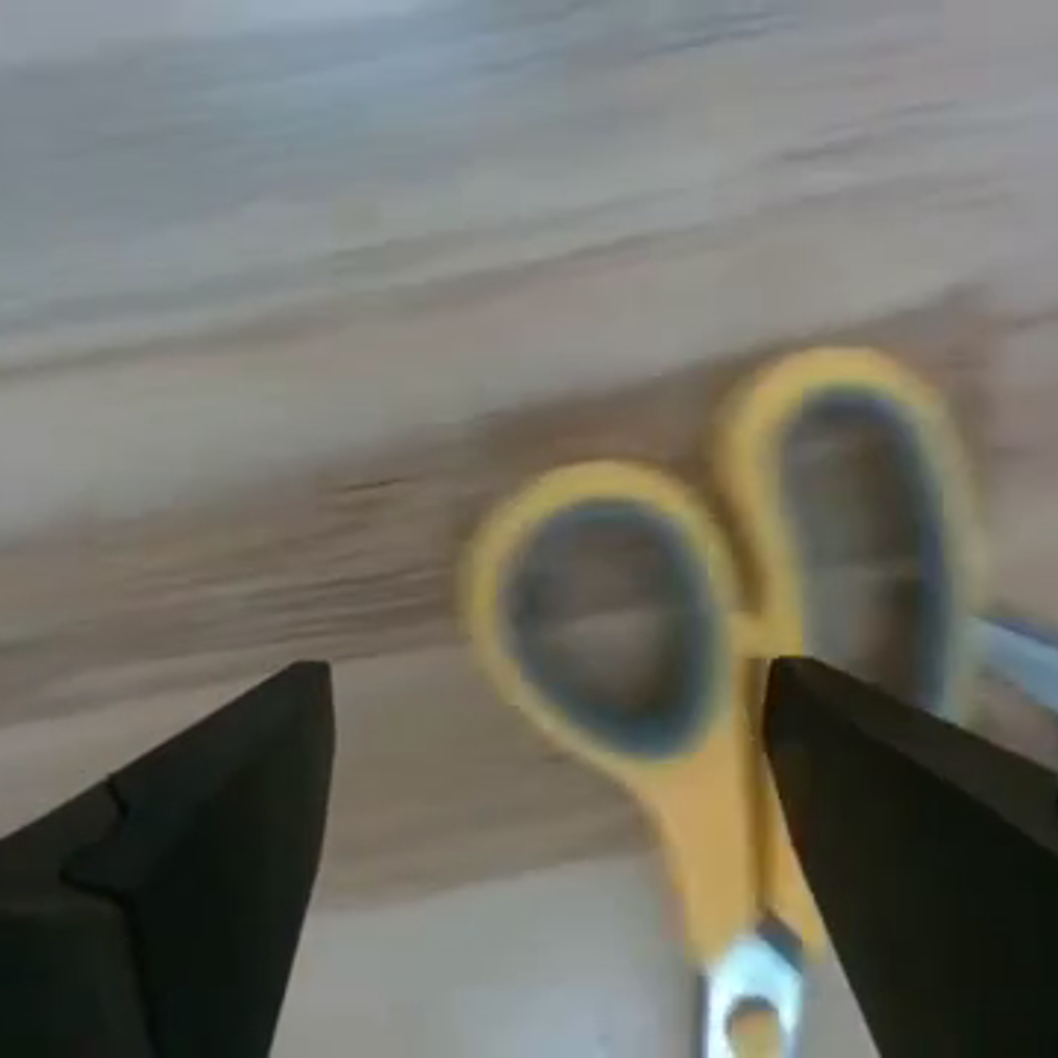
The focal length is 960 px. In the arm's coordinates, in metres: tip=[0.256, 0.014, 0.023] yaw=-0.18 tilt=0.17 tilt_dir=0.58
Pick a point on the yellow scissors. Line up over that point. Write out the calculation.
Yellow scissors: at (686, 759)
Where the gripper would land: (519, 610)
Offset right in the image: about 0.026 m
Offset up in the image: about -0.024 m
Image right, in the arm's axes = (cos(yaw), sin(yaw)) = (cos(-0.18), sin(-0.18)) = (0.984, -0.179)
Image up, in the arm's axes = (-sin(yaw), cos(yaw)) = (0.179, 0.984)
Move = offset right * image right + offset up * image up = 0.026 * (0.984, -0.179) + (-0.024) * (0.179, 0.984) = (0.021, -0.028) m
Goal = tip + move = (0.256, 0.014) + (0.021, -0.028) = (0.277, -0.014) m
Length of the move = sqrt(0.021^2 + (-0.028)^2) = 0.035 m
Lined up to begin with (within 0.02 m)? 0.035 >= 0.02, so no
